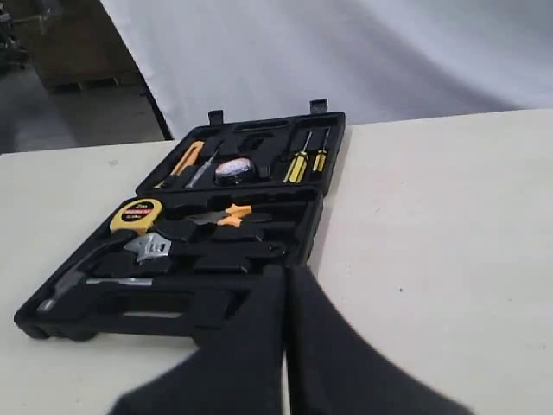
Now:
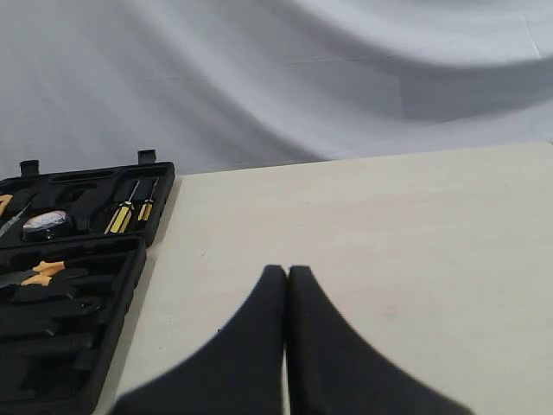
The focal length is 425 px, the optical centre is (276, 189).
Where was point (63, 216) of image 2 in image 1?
[247, 164]
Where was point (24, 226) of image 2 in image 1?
[216, 171]
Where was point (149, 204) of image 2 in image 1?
[323, 155]
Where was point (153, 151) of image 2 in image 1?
[325, 101]
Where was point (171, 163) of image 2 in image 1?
[342, 113]
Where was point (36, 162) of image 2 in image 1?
[221, 111]
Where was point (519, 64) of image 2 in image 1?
out of view
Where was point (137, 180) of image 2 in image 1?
[310, 130]
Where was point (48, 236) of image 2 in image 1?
[236, 181]
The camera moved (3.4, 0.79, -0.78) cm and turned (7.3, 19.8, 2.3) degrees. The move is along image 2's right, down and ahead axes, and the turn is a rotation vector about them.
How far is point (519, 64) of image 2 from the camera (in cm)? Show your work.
Match in image 1: out of view, so can't triangulate
Depth by eye: about 78.2 cm
